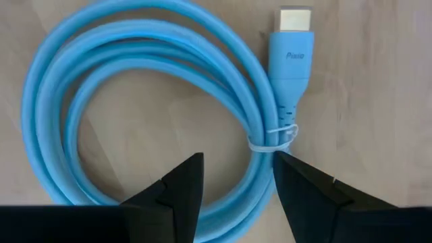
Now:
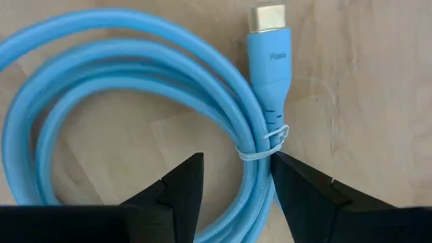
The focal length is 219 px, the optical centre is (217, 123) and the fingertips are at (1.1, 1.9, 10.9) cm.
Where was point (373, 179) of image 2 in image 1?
[372, 176]
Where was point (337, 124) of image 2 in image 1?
[345, 120]
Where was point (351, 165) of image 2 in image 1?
[353, 160]
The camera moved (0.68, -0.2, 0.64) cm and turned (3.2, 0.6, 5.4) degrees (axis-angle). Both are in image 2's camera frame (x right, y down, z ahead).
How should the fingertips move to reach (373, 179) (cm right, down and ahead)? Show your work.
Match in image 1: (372, 176)
Lens distortion: small
Without the rotation = (372, 176) rotated by (-3.2, -0.6, -5.4) degrees = (375, 174)
Disparity in y = 174 - 179 = -5 px, too small to triangulate
Estimated depth ≈ 13.0 cm
Right of the camera ≈ 9.4 cm
Down from the camera ≈ 3.4 cm
Offset = (right, down, depth) - fingertips = (9.4, 3.4, 13.0) - (1.1, 1.9, 10.9) = (8.3, 1.5, 2.1) cm
Between the fingers? no
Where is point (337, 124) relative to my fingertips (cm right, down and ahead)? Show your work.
Match in image 1: (345, 120)
Lens distortion: small
Without the rotation = (345, 120) rotated by (-3.2, -0.6, -5.4) degrees = (342, 120)
Disparity in x = 342 - 337 = 5 px, too small to triangulate
Estimated depth ≈ 11.5 cm
Right of the camera = (x - centre x) · depth / focal length = (337 - 217) · 11.5 / 219 = 6.3 cm
Down from the camera = (y - centre y) · depth / focal length = (124 - 123) · 11.5 / 219 = 0.1 cm
Offset = (right, down, depth) - fingertips = (6.3, 0.1, 11.5) - (1.1, 1.9, 10.9) = (5.2, -1.8, 0.6) cm
Between the fingers? no
